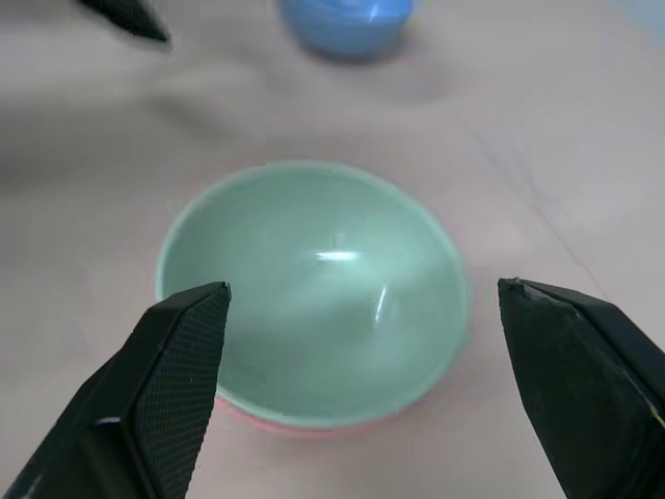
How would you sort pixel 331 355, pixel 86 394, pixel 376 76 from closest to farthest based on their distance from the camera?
pixel 86 394 → pixel 331 355 → pixel 376 76

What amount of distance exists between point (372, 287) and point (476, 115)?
0.22m

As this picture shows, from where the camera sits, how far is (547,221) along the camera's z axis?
30.4cm

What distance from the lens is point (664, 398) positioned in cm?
5.6

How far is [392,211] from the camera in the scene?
22.0cm

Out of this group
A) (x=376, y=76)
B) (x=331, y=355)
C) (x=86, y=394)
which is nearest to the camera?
(x=86, y=394)

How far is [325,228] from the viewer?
0.23 metres

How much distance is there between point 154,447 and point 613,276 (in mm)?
323

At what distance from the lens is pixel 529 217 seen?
0.30 m

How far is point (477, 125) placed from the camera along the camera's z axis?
1.155 feet

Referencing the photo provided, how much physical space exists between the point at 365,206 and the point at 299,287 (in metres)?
0.06

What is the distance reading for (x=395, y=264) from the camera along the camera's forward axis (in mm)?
225

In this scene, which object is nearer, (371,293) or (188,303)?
(188,303)

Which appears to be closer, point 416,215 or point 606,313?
point 606,313

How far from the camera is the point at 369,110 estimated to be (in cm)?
33.1

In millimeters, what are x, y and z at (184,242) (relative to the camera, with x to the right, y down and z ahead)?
(-63, -3, 182)

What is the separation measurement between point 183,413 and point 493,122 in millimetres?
363

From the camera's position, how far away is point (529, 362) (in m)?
0.09

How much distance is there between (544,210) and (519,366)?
259mm

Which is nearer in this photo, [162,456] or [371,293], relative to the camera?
[162,456]

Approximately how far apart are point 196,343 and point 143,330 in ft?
0.04

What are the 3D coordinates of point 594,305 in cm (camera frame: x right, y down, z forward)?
(4.7, 1.0, 7.2)

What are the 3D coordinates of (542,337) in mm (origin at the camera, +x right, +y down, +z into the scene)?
(42, 17, 79)
